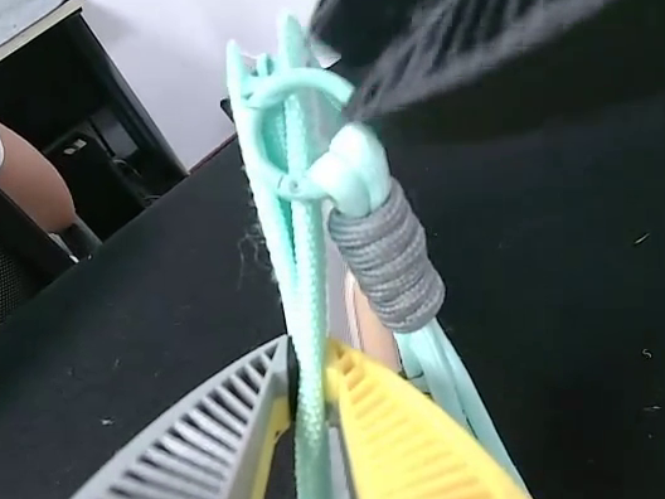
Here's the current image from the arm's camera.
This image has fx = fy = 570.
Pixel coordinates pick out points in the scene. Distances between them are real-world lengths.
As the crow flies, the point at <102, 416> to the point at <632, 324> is 29.9 cm.
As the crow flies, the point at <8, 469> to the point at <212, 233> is 19.7 cm.
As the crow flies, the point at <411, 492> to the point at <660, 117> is 33.4 cm.
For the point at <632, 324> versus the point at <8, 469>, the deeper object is the point at <8, 469>.
